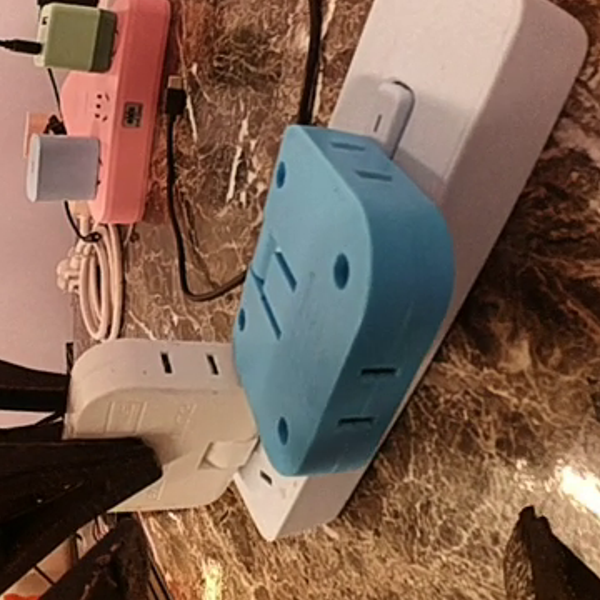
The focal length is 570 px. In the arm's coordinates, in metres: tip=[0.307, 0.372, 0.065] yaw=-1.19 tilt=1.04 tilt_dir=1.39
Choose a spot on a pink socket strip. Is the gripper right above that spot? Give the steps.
Pink socket strip: pixel (124, 94)
Spot straight below the gripper: (512, 483)
Offset right in the picture ≈ -0.258 m
Offset up in the picture ≈ 0.163 m
Picture right, in the arm's axes = (cos(yaw), sin(yaw)) = (cos(-1.19), sin(-1.19)) = (0.372, -0.928)
Picture up, in the arm's axes = (-sin(yaw), cos(yaw)) = (0.928, 0.372)
Move = offset right · picture right + offset up · picture up = -0.258 · (0.372, -0.928) + 0.163 · (0.928, 0.372) = (0.055, 0.300) m
New position = tip + move = (0.307, 0.372) + (0.055, 0.300) = (0.362, 0.672) m
Length of the move = √(0.055² + 0.300²) = 0.305 m
Lined up (within 0.02 m)? 0.305 ≥ 0.02, so no
